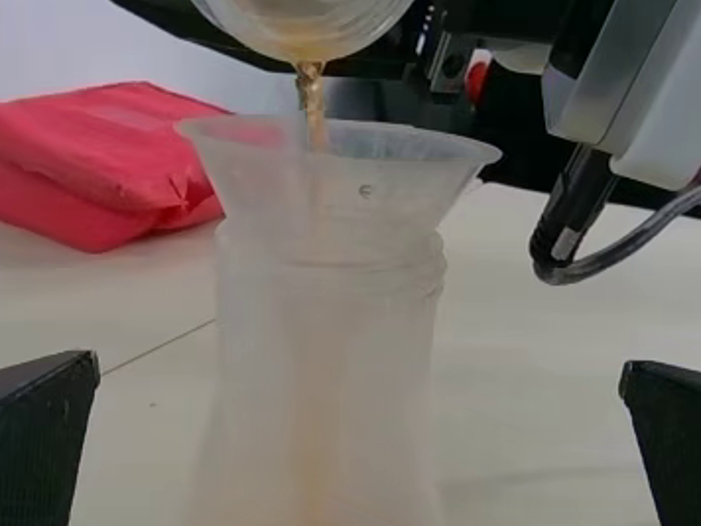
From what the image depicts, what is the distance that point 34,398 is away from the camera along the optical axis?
7.6 centimetres

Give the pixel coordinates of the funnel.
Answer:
(343, 174)

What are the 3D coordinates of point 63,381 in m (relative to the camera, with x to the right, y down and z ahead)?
(-0.032, 0.013, 0.085)

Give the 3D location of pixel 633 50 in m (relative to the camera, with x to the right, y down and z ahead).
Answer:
(0.051, -0.038, 0.147)

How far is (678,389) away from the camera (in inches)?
3.57

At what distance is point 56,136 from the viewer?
1.969 feet

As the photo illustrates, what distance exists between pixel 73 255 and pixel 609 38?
449 millimetres

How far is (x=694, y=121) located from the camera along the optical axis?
5.70 inches

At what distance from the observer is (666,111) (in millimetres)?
145

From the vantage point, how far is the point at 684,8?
140 millimetres

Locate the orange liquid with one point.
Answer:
(312, 95)

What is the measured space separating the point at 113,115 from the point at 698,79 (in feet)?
1.885

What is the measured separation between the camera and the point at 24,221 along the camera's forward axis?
0.581 metres

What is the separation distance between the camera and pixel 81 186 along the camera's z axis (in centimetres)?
58.5
